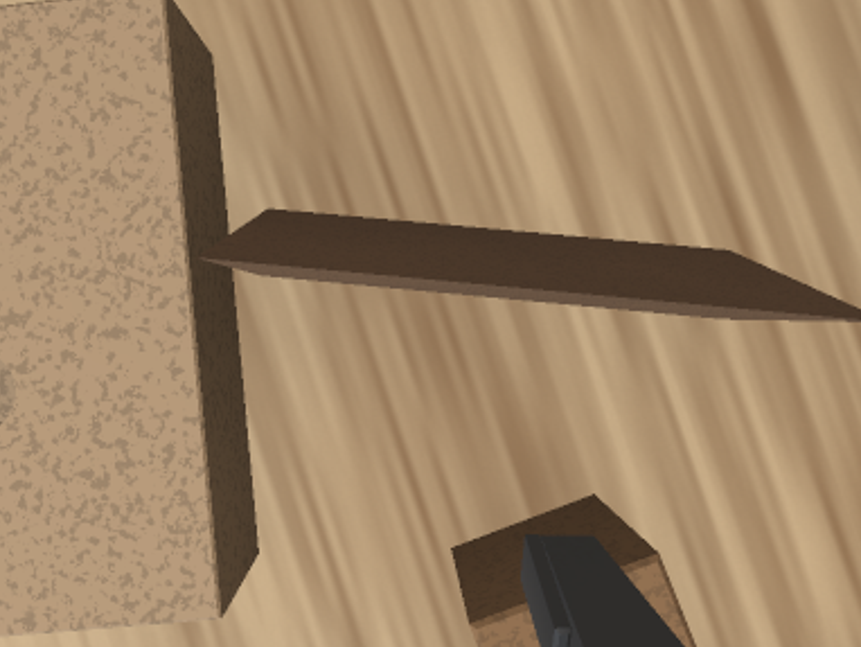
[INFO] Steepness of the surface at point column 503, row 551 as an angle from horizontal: 90 degrees
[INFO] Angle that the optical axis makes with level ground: 88 degrees
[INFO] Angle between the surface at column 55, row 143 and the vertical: 90 degrees
